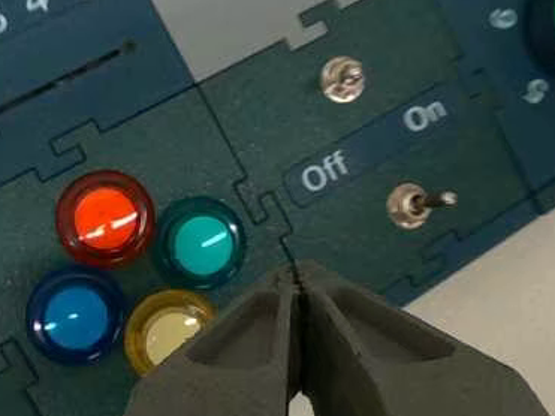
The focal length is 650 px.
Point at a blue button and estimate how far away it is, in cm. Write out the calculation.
Location: (75, 301)
Endpoints: (27, 314), (123, 314)
Size in the image = 123 - 27 = 96 px
Physical size ~ 3.1 cm
Depth = focal length * physical size / size in the image = 650 * 3.1 / 96 = 21.0 cm
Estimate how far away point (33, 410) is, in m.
0.215
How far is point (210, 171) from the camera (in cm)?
23.1
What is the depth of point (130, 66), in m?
0.226
